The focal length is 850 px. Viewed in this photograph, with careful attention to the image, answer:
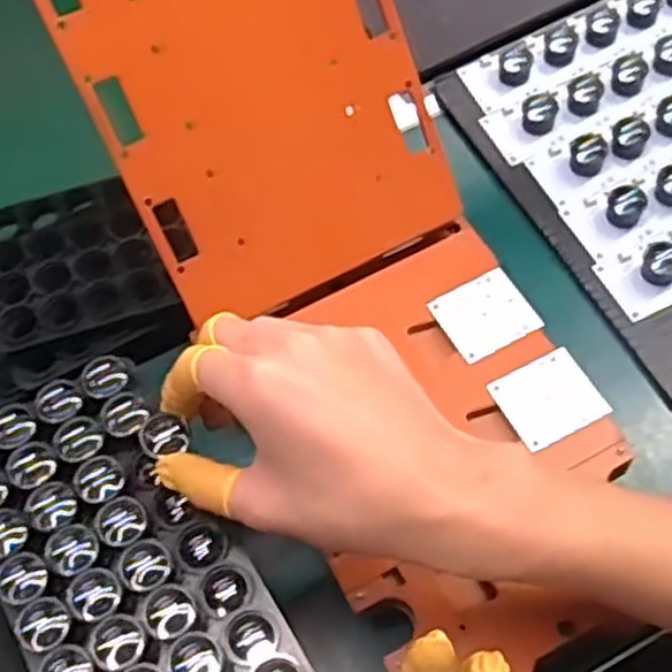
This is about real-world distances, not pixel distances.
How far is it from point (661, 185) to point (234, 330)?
0.987 feet

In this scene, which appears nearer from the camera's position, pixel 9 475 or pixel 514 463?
pixel 514 463

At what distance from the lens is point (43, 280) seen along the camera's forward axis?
491 millimetres

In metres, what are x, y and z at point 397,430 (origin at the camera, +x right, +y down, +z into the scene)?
(0.024, 0.037, 0.321)

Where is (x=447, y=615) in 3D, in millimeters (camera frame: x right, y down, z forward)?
(52, 131, 383)

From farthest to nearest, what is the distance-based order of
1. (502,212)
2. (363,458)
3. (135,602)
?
(502,212), (135,602), (363,458)

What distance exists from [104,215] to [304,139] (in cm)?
13.3

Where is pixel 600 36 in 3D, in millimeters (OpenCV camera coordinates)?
(176, -195, 594)

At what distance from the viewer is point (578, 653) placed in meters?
0.371

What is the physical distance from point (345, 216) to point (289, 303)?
55 millimetres

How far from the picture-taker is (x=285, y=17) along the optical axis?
1.448 ft

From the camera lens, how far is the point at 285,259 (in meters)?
0.462

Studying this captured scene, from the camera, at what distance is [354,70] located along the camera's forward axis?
1.494 ft

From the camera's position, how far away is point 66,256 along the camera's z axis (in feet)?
1.644

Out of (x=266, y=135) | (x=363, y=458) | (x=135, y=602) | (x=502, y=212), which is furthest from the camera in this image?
(x=502, y=212)

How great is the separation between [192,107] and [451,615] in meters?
0.274

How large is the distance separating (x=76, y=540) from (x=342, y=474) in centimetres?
13.2

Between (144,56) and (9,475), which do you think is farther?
(144,56)

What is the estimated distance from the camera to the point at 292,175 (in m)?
0.456

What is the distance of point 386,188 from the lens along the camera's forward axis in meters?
0.473

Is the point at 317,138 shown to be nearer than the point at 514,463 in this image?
No

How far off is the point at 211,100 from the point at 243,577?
23.2 cm

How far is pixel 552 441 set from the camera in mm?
419
